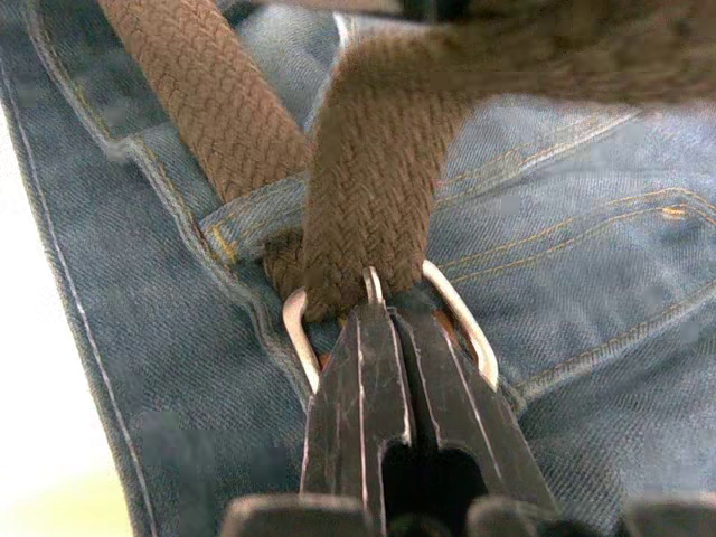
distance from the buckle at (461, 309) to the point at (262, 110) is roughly 7.8 centimetres
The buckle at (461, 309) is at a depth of 11.1 centimetres.
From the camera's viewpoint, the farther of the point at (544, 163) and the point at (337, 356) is the point at (544, 163).
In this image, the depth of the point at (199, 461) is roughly 9.5 centimetres.
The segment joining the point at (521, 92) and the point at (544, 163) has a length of 9.8 centimetres.
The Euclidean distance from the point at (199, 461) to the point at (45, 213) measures 8.5 centimetres.
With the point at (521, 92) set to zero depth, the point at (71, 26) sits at 7.7 centimetres.
